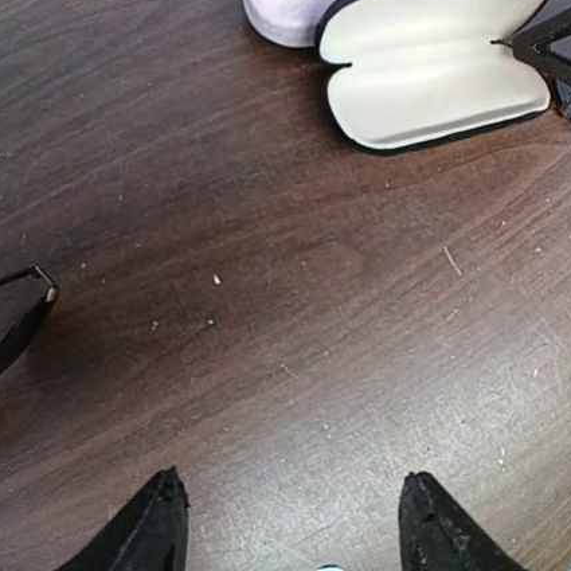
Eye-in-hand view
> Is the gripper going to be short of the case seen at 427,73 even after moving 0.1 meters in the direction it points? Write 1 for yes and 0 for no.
1
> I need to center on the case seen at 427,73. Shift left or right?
right
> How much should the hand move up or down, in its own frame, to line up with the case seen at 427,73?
up by 0.088 meters
